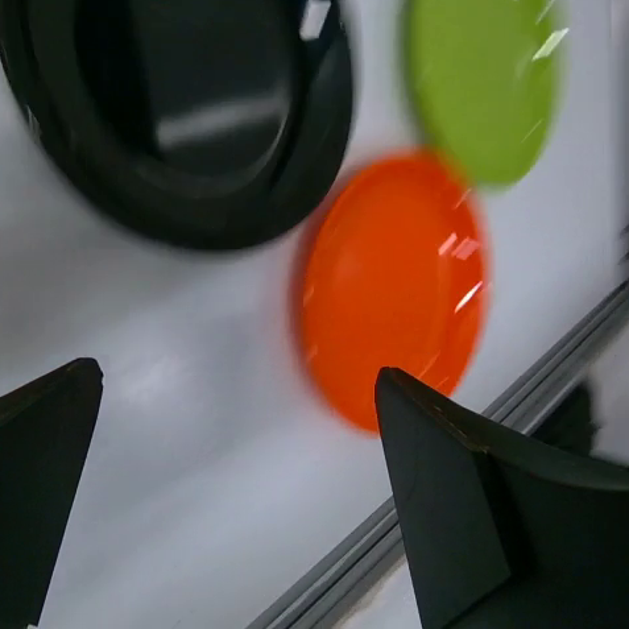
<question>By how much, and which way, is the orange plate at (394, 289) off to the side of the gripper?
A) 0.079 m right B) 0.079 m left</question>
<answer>A</answer>
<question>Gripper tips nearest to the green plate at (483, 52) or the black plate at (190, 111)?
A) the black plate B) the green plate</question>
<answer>A</answer>
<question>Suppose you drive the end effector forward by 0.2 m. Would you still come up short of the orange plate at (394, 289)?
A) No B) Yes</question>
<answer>A</answer>
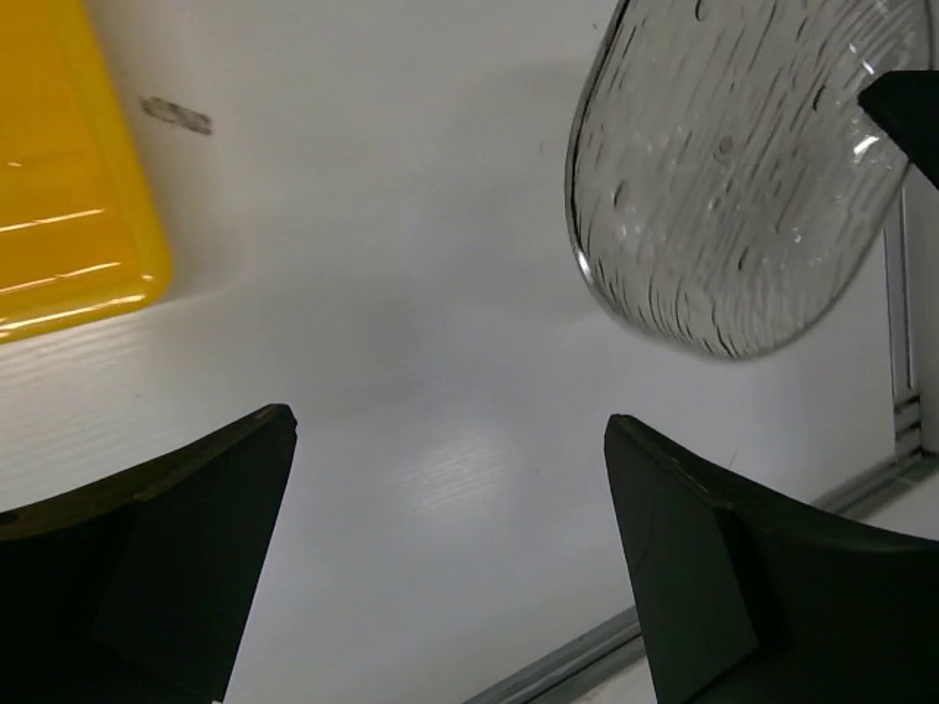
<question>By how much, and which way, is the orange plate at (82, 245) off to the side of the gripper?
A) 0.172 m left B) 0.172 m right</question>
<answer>A</answer>
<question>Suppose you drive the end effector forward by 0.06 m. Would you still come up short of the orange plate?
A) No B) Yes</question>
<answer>B</answer>
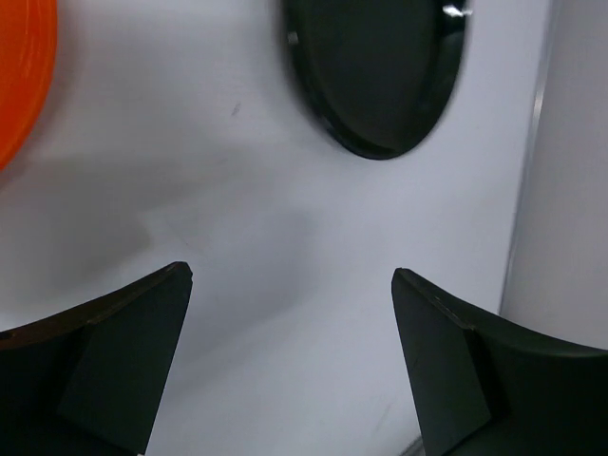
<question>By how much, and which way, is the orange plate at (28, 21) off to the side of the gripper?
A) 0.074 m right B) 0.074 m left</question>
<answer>B</answer>
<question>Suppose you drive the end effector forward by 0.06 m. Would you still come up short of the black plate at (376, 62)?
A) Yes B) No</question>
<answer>A</answer>
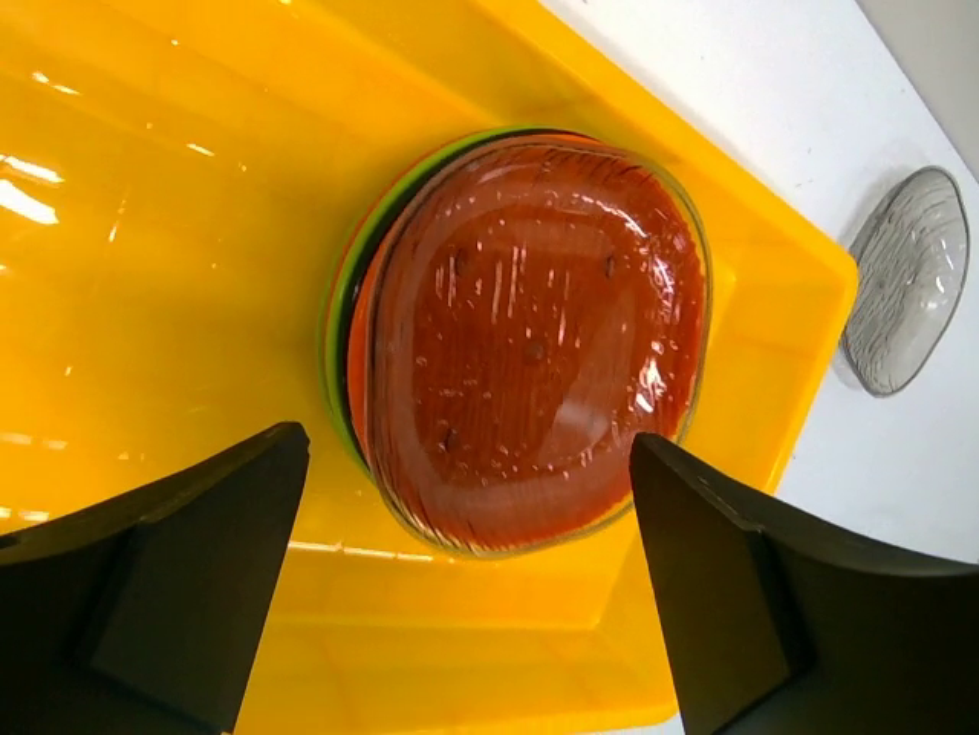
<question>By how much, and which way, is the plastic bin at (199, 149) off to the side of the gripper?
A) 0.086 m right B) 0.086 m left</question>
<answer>B</answer>
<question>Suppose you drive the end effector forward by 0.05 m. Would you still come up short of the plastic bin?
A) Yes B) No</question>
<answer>A</answer>
